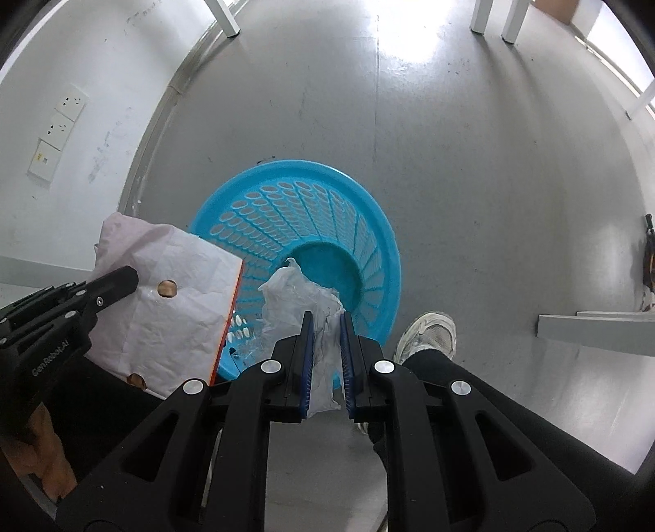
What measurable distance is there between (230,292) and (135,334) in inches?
3.07

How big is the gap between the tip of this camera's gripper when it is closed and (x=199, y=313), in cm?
8.9

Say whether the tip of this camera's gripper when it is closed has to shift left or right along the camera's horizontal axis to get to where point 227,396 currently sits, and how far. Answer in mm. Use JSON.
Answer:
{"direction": "left", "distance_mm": 32}

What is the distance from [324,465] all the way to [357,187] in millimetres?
574

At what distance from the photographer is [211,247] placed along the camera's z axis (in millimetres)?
189

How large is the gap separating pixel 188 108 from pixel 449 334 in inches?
38.77

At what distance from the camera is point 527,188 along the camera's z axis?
0.446m

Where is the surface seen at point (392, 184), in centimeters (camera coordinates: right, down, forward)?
(14.1, -16.0, 50.3)

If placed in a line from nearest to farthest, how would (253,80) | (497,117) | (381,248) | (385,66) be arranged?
(381,248) → (497,117) → (385,66) → (253,80)

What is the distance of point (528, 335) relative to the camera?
404mm

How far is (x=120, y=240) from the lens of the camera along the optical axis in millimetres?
133

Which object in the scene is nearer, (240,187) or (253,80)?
(240,187)

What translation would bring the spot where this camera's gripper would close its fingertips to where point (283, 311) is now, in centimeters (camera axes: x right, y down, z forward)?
(-2.5, -0.8, 0.6)

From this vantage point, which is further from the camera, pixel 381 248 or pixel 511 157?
pixel 511 157

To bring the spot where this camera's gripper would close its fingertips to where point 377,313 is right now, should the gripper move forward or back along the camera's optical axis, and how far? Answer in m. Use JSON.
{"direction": "forward", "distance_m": 0.129}

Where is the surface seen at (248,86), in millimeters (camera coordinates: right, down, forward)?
(-239, -538, 620)

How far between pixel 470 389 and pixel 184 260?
0.187 m

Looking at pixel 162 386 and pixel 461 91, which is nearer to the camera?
pixel 162 386

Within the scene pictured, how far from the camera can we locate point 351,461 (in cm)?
42.6

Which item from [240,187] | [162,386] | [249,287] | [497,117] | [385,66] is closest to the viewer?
[162,386]

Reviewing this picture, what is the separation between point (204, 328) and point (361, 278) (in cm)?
35.9

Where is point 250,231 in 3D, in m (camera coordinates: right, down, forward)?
(-0.116, -0.044, 0.377)

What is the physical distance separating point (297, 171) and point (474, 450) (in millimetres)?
293

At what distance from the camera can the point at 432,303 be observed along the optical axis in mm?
456

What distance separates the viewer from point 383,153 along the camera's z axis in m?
0.517

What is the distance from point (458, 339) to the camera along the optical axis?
435 millimetres

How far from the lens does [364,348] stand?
0.090m
